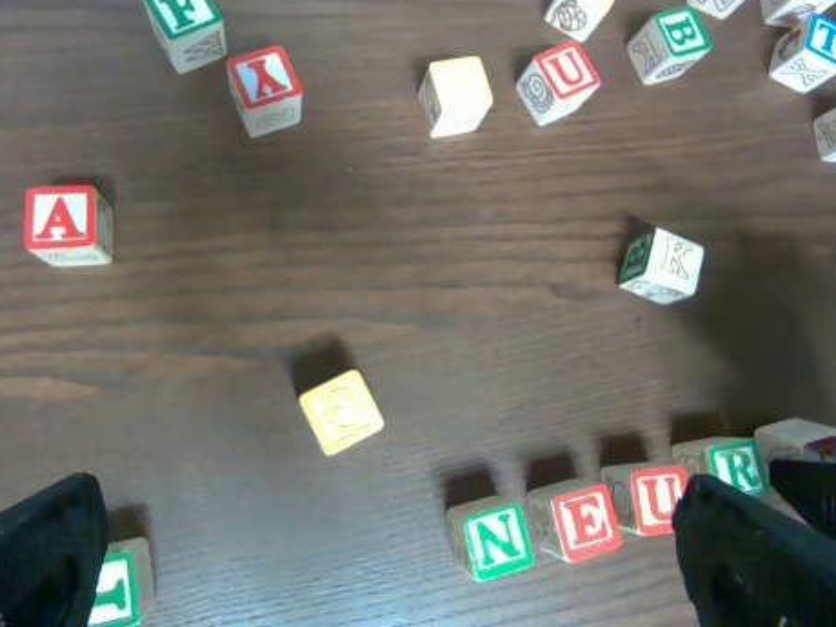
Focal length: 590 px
Q: How far ahead of the fingertips, along the approach axis, is the yellow-faced cube near (342, 415)?
a) 2.7 in
b) 5.8 in
A: b)
Q: Which way should the end effector shift to line up with the green-lettered cube near (186, 17), left or right?
a) right
b) left
A: b)
Q: Based on the wrist camera, what up or down move of the end effector aligns it with the green-lettered cube near (186, 17)?
a) up 2.8 in
b) down 2.8 in
A: a)
Q: How much do the fingers need to go left or right to get in line with the yellow-faced cube near (342, 415)?
A: left 0.8 in
Q: In the direction the gripper is pointing, how far off is the green-lettered cube near (186, 17)?
a) 19.3 in
b) 36.6 in
c) 5.4 in
d) 10.2 in
A: d)
